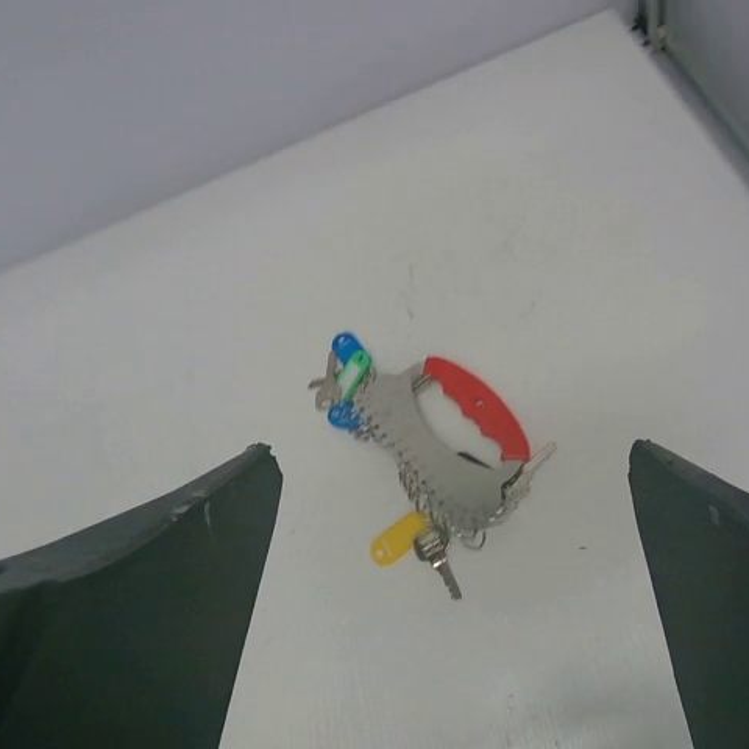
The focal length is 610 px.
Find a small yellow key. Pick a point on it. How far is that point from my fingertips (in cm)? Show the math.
Where the fingertips would meet: at (453, 454), depth ≈ 14.9 cm
Small yellow key: at (392, 545), depth ≈ 42.3 cm
Ahead = object depth − fingertip depth = 42.3 − 14.9 = 27.4 cm
Right of the fingertips ≈ -4.5 cm
Down from the fingertips ≈ 9.5 cm
Total distance = √(ahead² + right² + down²) = √(27.4² + (-4.5)² + 9.5²) = 29.3 cm
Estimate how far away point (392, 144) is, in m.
0.632
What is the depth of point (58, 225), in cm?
69.8
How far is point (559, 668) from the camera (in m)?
0.358
